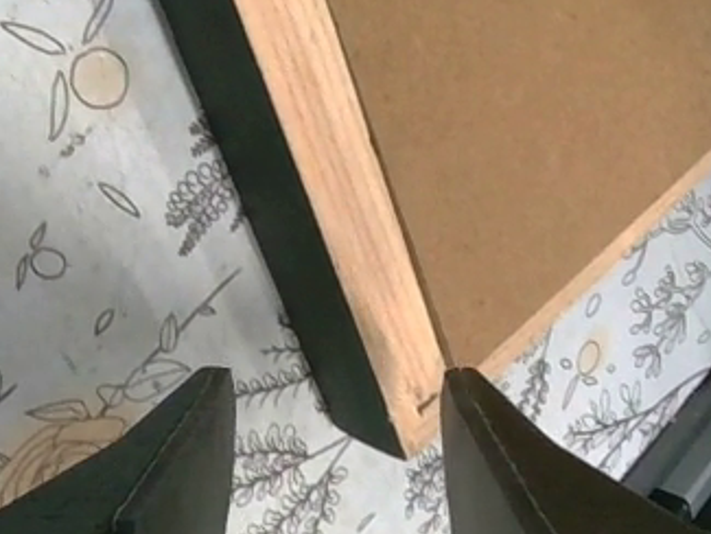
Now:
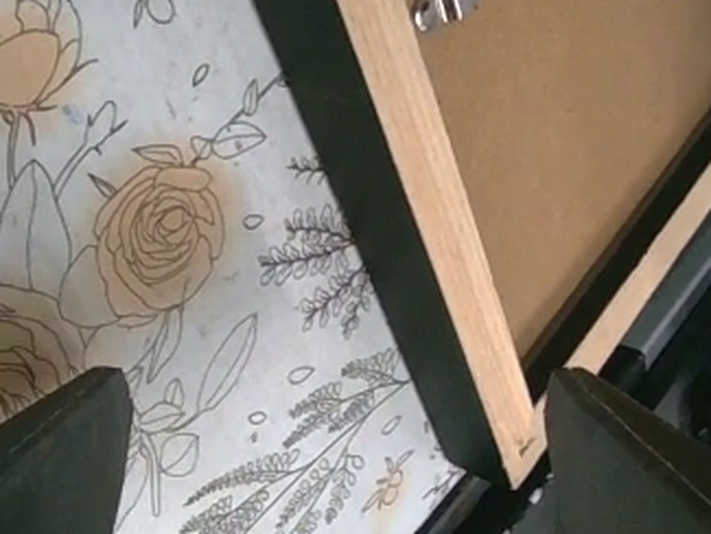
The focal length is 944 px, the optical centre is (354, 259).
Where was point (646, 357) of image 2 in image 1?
[692, 505]
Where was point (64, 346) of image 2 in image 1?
out of view
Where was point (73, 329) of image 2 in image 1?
out of view
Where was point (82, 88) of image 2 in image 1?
out of view
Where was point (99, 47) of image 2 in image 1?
out of view
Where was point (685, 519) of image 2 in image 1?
on the gripper
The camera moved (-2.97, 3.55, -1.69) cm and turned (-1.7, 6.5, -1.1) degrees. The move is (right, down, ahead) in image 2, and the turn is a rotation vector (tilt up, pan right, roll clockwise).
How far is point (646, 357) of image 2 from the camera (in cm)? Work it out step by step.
Same point in image 1: (692, 505)
Lens distortion: small
Without the rotation = (692, 505) rotated by (1.7, -6.5, 1.1) degrees = (569, 473)
Disparity in y = 473 - 357 = 116 px
Pixels from centre = 473 - 259 = 214 px
Depth = (focal length * move down - pixels from centre * move ahead) / disparity = (944 * 3.55 - 214 * (-1.69)) / 116 = (3351.2 - (-361.66)) / 116 = 3712.86 / 116 = 32.0 cm
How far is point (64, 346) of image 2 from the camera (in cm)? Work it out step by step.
Same point in image 1: out of view, so can't triangulate
Estimated depth ~ 15.0 cm
